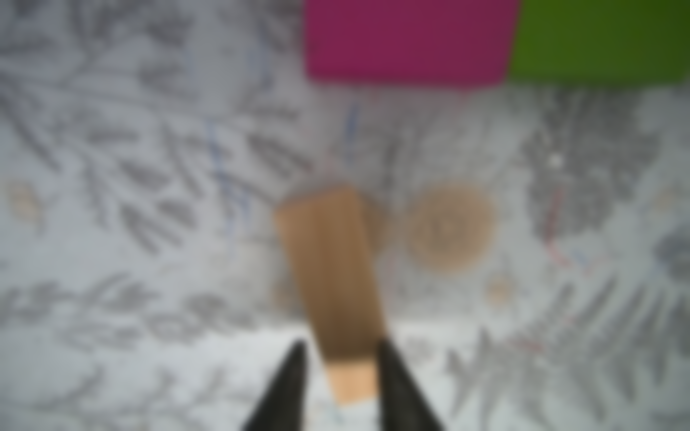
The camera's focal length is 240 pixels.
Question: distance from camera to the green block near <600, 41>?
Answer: 7.4 cm

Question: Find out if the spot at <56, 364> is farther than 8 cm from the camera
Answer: Yes

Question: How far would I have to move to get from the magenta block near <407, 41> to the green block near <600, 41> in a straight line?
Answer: 6.0 cm

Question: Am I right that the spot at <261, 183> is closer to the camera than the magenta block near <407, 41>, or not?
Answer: No

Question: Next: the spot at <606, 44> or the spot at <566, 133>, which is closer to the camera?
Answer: The spot at <606, 44>

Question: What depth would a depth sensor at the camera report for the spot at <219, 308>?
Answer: 10.6 cm

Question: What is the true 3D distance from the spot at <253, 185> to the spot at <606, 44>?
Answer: 12.2 cm

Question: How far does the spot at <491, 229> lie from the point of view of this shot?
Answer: 10.4 cm

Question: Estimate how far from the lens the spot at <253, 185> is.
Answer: 9.1 cm

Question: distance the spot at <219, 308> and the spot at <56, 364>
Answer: 7.9 cm

